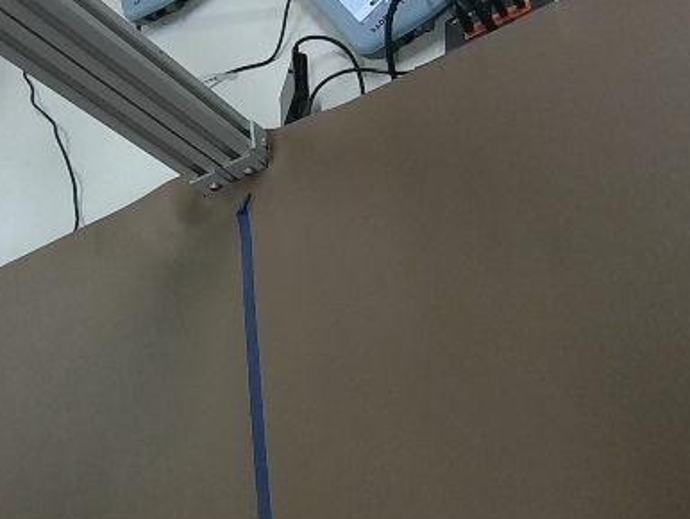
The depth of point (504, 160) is 52.9 centimeters.
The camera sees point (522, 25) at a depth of 55.7 centimeters.
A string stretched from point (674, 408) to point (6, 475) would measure 51.1 centimeters.
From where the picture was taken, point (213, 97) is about 58.4 centimeters away.
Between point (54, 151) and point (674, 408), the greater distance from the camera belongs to point (54, 151).
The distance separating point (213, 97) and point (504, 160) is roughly 21.0 centimeters.
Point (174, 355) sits 61.7 centimeters from the camera.
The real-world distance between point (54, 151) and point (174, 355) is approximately 47.7 centimeters.
